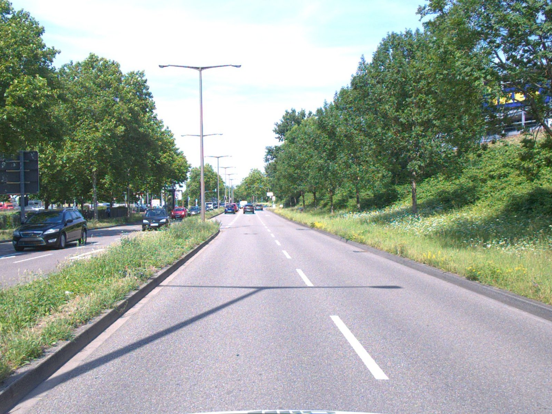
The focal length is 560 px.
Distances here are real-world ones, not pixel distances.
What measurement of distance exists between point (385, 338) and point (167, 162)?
63421mm

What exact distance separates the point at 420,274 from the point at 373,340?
6.93 meters

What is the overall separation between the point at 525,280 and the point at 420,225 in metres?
14.9

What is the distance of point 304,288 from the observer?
10.7m

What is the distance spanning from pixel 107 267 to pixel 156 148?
1795 inches

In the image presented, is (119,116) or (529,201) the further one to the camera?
(119,116)

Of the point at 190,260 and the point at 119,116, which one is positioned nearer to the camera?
the point at 190,260

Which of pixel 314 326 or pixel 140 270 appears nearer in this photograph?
pixel 314 326

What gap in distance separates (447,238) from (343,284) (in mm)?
8595

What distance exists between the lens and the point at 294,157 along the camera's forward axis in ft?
201

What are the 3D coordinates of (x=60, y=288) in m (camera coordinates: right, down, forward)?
(-3.29, 1.19, 8.43)

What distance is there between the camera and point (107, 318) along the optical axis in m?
6.99

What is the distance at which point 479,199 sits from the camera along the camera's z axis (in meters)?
29.4

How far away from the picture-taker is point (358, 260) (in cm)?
1637

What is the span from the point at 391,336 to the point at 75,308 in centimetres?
385

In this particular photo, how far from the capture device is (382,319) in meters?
7.74

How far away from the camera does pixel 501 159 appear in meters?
31.9

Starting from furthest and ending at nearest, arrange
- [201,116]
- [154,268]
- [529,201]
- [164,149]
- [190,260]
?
1. [164,149]
2. [201,116]
3. [529,201]
4. [190,260]
5. [154,268]

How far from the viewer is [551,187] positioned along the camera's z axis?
72.0ft

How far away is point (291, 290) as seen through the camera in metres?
10.4

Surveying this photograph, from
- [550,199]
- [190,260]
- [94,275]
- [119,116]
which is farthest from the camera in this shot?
[119,116]

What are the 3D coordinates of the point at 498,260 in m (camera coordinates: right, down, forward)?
(4.57, 1.05, 11.59)

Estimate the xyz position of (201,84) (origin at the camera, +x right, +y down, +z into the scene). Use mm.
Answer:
(-4806, -7554, 35980)
